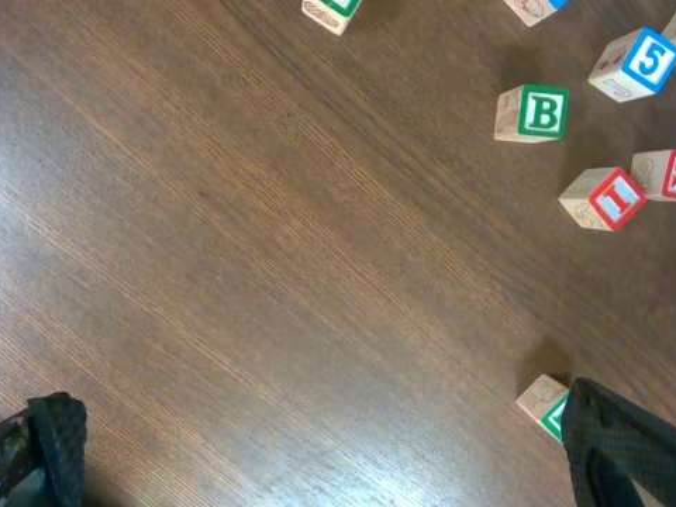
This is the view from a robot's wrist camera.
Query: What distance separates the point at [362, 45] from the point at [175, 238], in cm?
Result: Looks like 17.5 cm.
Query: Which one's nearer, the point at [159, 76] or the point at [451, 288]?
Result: The point at [159, 76].
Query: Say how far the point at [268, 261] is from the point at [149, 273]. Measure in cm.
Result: About 7.9 cm apart.
